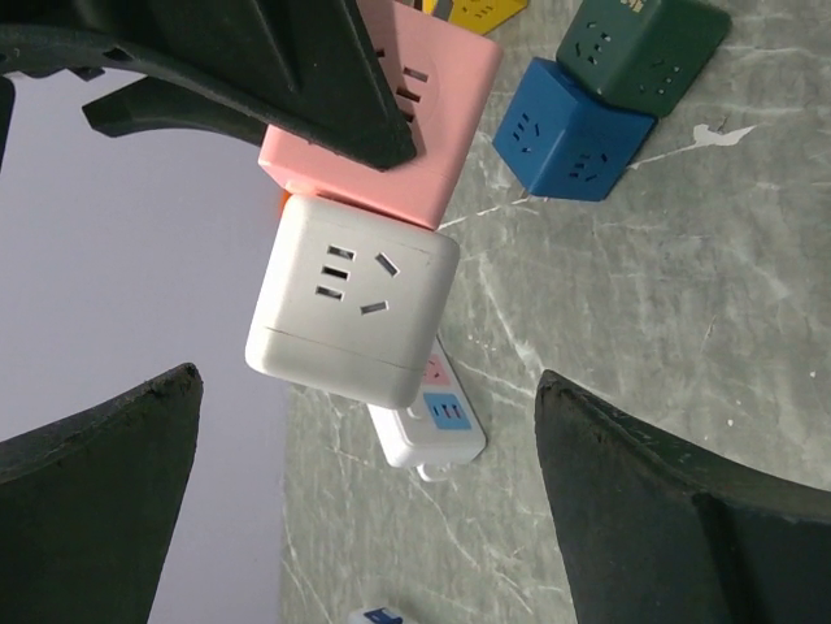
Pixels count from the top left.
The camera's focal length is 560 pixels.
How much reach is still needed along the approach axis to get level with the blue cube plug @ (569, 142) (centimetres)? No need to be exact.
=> I'd say 19 cm.
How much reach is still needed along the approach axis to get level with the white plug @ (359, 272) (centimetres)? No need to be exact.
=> I'd say 4 cm.
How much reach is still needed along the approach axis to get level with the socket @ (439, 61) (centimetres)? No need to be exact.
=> I'd say 8 cm.
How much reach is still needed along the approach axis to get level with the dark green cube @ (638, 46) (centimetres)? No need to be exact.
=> I'd say 20 cm.
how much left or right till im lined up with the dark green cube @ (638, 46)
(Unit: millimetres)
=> Estimate: 129 mm to the right.
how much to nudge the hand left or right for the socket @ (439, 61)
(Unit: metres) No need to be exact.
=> About 0.02 m to the right, I think.
